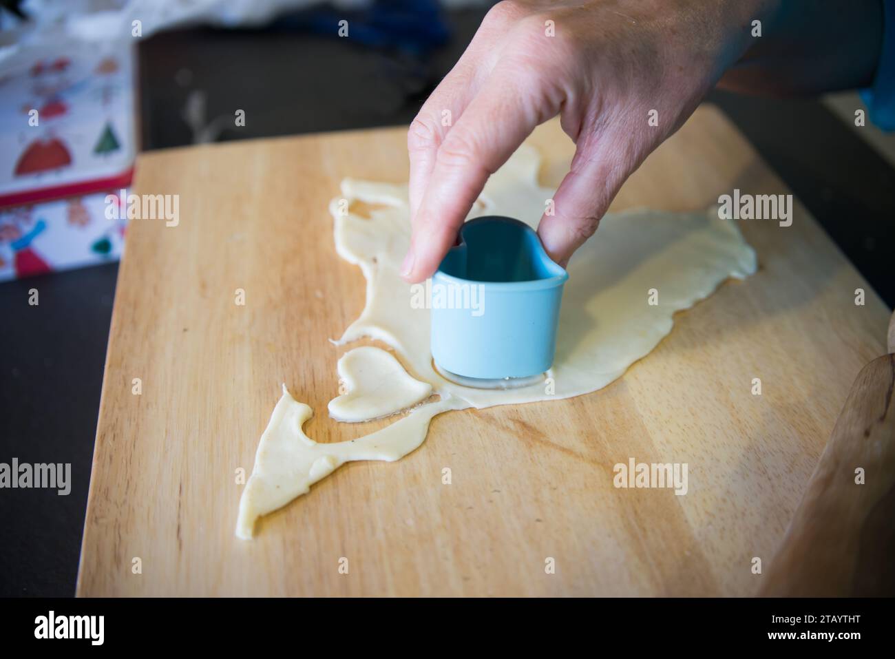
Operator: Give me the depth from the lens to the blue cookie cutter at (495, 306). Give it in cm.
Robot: 47.9
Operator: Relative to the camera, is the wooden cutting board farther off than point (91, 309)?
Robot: no
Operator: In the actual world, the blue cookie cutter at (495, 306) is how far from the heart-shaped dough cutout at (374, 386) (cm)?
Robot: 7.2
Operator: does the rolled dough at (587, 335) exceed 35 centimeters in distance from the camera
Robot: yes
